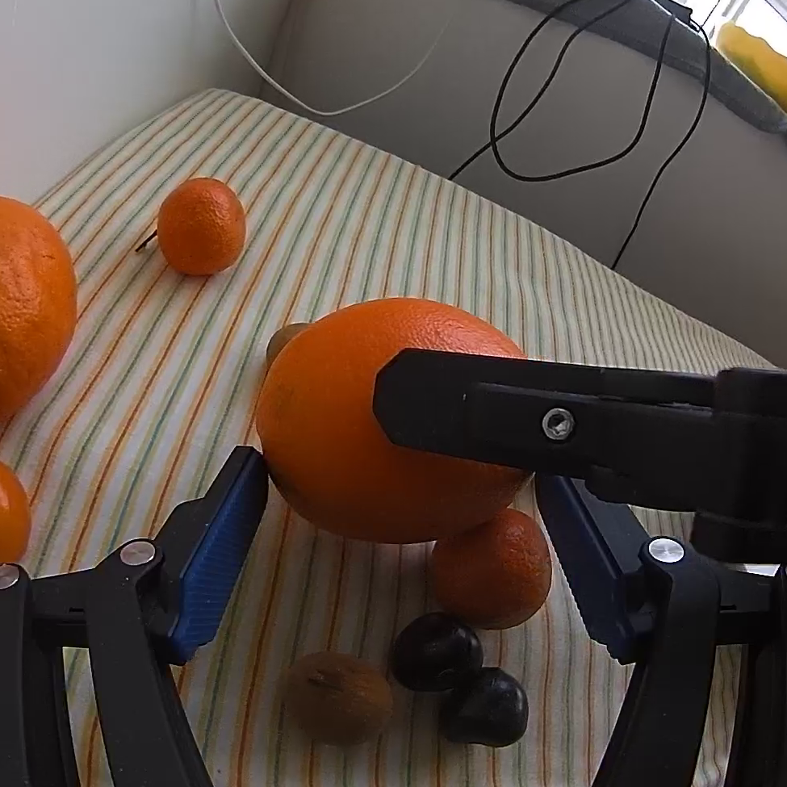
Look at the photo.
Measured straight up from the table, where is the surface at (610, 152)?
about 43 mm
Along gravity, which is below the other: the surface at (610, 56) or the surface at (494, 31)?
the surface at (494, 31)
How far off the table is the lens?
about 140 mm
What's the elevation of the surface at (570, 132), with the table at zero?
about 41 mm
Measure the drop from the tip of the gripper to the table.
about 31 mm
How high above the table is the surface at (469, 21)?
about 85 mm
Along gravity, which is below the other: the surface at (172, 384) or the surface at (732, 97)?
the surface at (172, 384)
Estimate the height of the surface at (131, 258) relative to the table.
about 0 mm
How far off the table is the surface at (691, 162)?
about 79 mm
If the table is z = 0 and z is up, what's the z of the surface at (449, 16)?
about 82 mm
